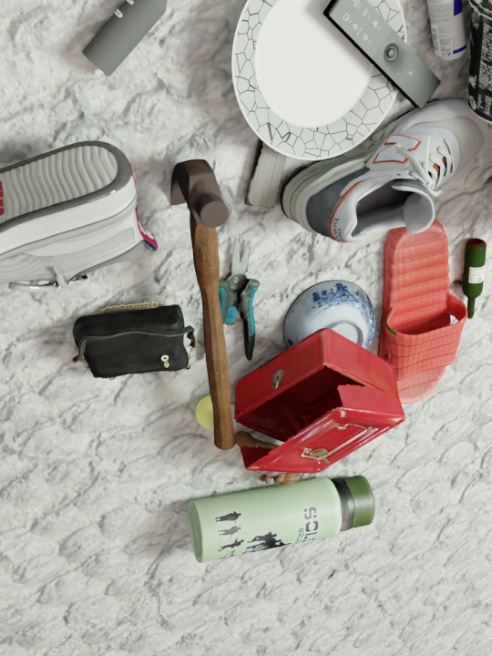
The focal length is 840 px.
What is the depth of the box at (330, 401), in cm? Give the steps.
Opposite edges: (242, 457), (392, 366)
Physical size parallel to the image plane ≈ 19.5 cm
Size in pixels = √((392 − 242)² + (457 − 366)²) = 175 px
Depth = focal length × physical size / size in pixels = 840 × 19.5 / 175 = 93.6 cm
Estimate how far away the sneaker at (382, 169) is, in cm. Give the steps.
Opposite edges: (295, 222), (483, 121)
Physical size parallel to the image plane ≈ 21.4 cm
Size in pixels = √((483 − 295)² + (222 − 121)²) = 213 px
Depth = focal length × physical size / size in pixels = 840 × 21.4 / 213 = 84.4 cm
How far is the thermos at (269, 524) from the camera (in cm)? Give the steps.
Opposite edges: (190, 532), (374, 495)
Physical size parallel to the image plane ≈ 23.4 cm
Size in pixels = √((374 − 190)² + (532 − 495)²) = 188 px
Depth = focal length × physical size / size in pixels = 840 × 23.4 / 188 = 104.6 cm
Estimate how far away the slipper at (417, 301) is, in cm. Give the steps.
Opposite edges: (434, 221), (423, 398)
Physical size parallel to the image plane ≈ 20.9 cm
Size in pixels = √((434 − 423)² + (398 − 221)²) = 177 px
Depth = focal length × physical size / size in pixels = 840 × 20.9 / 177 = 99.2 cm
